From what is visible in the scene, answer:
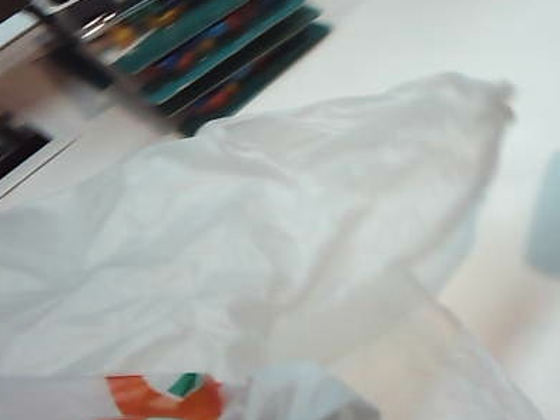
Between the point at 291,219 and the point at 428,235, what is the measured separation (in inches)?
2.61

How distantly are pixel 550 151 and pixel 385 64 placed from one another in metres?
0.126

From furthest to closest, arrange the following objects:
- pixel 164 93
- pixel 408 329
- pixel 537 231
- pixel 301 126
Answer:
1. pixel 164 93
2. pixel 301 126
3. pixel 537 231
4. pixel 408 329

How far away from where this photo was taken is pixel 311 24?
1.481ft

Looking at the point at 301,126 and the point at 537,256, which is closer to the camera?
the point at 537,256

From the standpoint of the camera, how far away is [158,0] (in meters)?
0.419

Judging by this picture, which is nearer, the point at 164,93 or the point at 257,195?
the point at 257,195

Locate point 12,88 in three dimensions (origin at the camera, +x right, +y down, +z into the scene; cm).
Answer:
(-19.5, -8.9, 49.6)

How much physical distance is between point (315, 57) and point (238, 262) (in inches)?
7.19

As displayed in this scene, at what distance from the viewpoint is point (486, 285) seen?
0.941ft

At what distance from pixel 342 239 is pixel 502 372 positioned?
0.302 feet

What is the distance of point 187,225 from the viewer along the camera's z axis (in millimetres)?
328

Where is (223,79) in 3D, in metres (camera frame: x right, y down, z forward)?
(-0.036, -0.083, 0.415)

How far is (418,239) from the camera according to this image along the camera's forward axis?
11.71 inches

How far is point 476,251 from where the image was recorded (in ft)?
0.982

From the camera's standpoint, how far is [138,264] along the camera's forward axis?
12.52 inches

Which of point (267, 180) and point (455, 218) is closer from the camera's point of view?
point (455, 218)

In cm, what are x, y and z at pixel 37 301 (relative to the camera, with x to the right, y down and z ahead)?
(-11.1, 4.2, 31.4)

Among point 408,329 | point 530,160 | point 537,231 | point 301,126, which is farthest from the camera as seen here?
point 301,126

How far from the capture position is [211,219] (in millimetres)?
326

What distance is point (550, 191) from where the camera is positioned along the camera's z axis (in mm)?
310

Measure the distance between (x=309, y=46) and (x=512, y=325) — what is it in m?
0.246

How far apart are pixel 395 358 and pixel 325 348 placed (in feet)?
0.098
